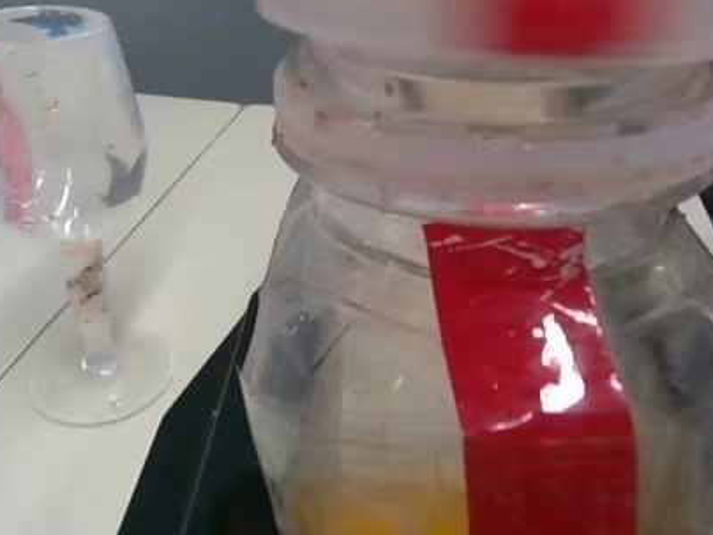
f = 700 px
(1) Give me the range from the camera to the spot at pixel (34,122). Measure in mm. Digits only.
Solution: 244
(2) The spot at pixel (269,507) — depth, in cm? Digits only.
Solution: 6.3
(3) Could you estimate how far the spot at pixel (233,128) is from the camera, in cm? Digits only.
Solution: 59.8
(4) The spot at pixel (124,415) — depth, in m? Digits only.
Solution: 0.328
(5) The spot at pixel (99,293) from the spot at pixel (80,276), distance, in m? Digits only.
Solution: 0.017
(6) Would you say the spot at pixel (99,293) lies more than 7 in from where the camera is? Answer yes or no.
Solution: Yes
